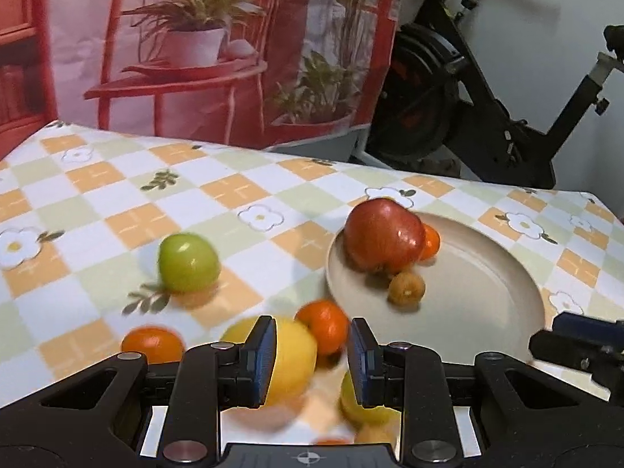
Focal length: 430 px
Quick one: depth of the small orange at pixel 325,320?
0.274 m.

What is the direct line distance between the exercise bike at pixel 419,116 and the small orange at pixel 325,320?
1.266 m.

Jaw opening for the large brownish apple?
0.067 m.

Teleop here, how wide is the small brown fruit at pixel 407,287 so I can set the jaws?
0.030 m.

